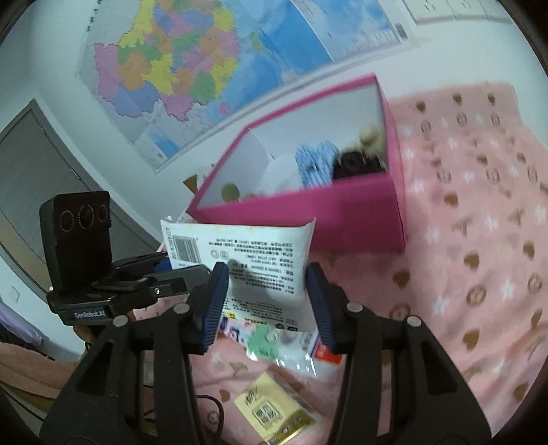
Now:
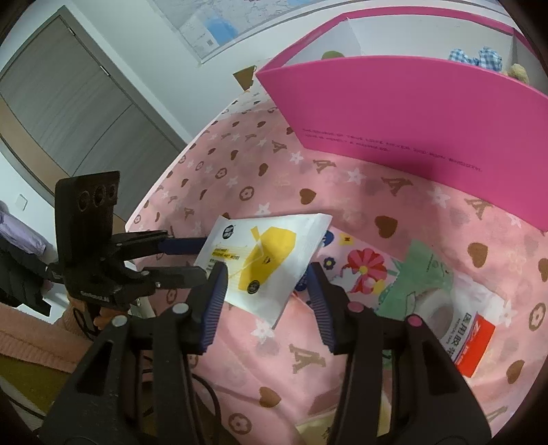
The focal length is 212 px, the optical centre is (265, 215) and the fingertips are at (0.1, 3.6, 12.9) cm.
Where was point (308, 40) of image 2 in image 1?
[220, 165]
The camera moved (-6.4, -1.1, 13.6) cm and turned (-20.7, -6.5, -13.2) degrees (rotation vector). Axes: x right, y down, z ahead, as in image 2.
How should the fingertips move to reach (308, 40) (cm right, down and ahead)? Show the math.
In image 1: (220, 165)
Lens distortion: too large to triangulate
Depth by eye ≈ 18.8 cm
Right of the camera ≈ 5.2 cm
Down from the camera ≈ -21.3 cm
From the fingertips = (right, down, depth) - fingertips = (5.2, -21.3, 18.8) - (0.1, 3.6, 12.9) = (5.1, -24.9, 5.9) cm
Between the fingers? no
